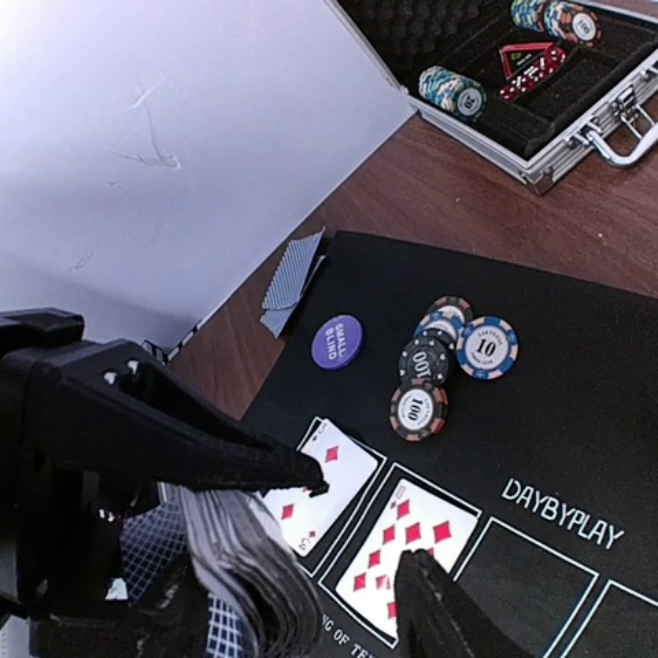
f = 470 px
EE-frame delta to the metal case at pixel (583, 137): right: 20.1 centimeters, then up: 10.3 centimeters, then forward: 23.2 centimeters
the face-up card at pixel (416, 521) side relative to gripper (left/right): right
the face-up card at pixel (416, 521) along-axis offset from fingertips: 12.1 centimeters
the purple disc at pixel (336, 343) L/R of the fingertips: right
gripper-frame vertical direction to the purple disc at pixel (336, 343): down
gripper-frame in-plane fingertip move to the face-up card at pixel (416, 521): right: 7.0 centimeters, then down: 11.7 centimeters
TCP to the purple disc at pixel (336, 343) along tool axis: 26.6 centimeters
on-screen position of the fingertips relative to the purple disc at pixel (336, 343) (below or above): below
